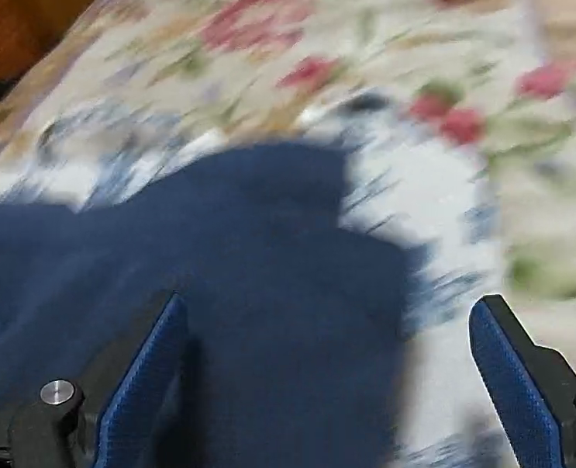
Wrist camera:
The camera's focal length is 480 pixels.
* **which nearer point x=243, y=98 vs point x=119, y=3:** point x=243, y=98
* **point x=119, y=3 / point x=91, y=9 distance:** 4.0 in
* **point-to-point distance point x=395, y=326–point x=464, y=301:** 1.2 in
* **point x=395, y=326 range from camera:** 6.7 in
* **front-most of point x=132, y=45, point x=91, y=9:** point x=132, y=45
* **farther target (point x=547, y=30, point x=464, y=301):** point x=547, y=30
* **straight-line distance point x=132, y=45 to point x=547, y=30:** 34.4 in
